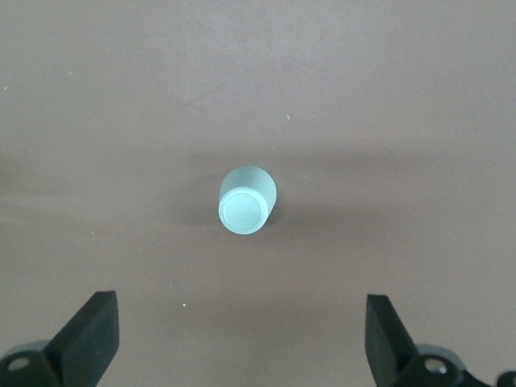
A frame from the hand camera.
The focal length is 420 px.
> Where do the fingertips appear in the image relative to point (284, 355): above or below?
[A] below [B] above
[B]
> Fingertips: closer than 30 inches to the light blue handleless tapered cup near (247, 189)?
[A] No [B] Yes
[B]
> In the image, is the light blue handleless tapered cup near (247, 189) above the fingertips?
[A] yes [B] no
[A]
